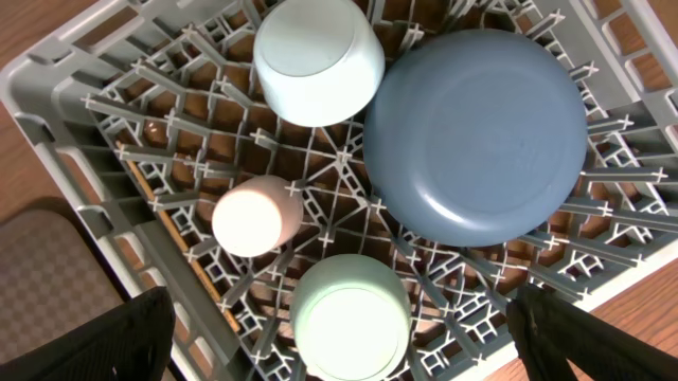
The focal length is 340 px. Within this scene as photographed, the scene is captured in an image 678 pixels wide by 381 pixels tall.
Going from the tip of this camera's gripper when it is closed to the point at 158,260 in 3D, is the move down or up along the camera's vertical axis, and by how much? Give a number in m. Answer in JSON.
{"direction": "down", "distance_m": 0.035}

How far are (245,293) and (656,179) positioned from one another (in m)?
0.40

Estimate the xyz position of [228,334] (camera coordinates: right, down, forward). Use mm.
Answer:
(-114, 155, 363)

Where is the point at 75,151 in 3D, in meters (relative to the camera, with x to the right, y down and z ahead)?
(-0.246, -0.035, 0.322)

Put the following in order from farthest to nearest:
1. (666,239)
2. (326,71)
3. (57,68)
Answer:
1. (666,239)
2. (57,68)
3. (326,71)

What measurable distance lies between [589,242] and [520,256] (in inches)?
2.56

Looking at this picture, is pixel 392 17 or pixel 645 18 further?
pixel 392 17

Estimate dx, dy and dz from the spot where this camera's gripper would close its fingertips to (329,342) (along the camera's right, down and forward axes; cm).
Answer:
(-0.5, 9.6, 19.6)

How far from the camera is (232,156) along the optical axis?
379 mm

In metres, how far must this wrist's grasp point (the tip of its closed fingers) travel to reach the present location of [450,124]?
0.22

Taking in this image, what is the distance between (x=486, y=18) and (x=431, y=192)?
212 mm

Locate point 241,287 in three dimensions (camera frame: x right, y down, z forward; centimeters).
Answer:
(-9.4, 9.8, 34.0)

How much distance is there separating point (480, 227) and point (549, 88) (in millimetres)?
123

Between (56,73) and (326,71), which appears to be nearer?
(326,71)

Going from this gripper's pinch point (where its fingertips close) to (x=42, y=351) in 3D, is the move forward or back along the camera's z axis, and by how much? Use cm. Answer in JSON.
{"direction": "back", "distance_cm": 3.4}

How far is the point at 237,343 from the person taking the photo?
36.8 centimetres

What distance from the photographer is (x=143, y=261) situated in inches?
12.57

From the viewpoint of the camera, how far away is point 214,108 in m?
0.37

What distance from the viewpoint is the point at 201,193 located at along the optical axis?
1.247 ft

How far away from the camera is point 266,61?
0.902 feet

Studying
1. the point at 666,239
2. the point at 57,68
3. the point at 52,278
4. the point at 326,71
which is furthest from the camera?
the point at 52,278

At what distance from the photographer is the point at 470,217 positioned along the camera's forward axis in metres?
0.28

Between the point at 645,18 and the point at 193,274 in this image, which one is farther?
the point at 193,274

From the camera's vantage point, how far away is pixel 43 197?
1.276 feet

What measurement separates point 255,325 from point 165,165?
0.20m

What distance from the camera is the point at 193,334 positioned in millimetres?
317

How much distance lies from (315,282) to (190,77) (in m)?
0.26
